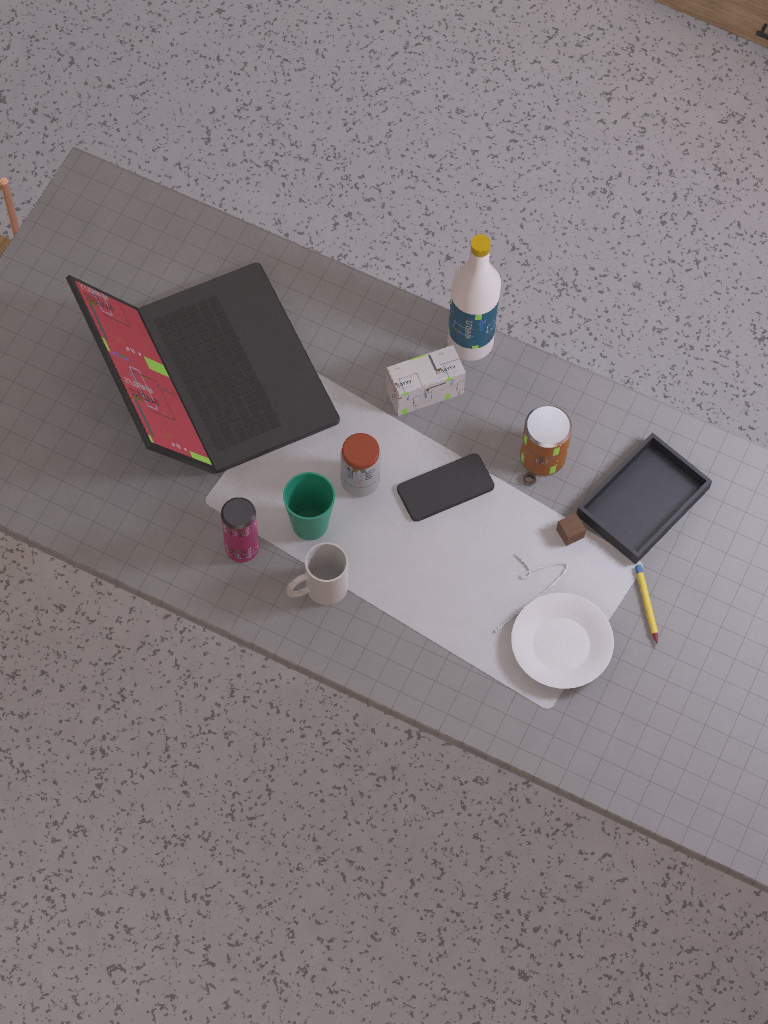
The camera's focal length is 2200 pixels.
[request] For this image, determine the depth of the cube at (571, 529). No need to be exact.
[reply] 3.4 m
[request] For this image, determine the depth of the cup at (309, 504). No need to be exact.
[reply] 3.4 m
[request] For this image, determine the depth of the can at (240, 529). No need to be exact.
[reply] 3.3 m
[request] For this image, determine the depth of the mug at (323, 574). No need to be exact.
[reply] 3.4 m
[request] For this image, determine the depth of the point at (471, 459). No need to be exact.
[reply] 3.5 m
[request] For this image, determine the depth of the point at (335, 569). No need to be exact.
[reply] 3.4 m
